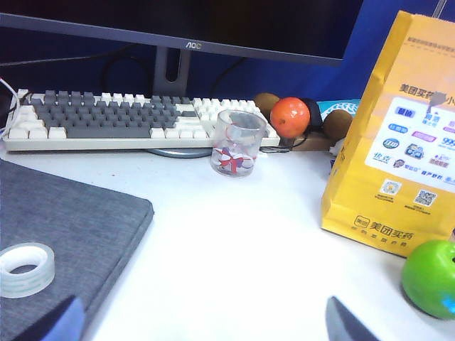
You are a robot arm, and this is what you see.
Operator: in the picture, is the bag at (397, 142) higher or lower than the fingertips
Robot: higher
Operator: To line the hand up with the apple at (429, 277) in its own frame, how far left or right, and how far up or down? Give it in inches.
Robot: right 8.4in and down 7.2in
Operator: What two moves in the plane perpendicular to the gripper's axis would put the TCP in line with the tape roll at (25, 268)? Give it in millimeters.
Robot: left 169mm and down 127mm
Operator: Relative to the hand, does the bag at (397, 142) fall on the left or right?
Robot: right
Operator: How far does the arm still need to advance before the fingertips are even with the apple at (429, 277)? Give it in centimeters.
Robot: approximately 18.0cm
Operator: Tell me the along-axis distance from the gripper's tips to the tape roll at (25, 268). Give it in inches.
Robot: approximately 5.3in
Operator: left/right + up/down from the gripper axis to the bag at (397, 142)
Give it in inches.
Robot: right 7.6in and down 2.7in
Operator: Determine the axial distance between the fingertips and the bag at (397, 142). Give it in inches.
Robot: approximately 10.8in
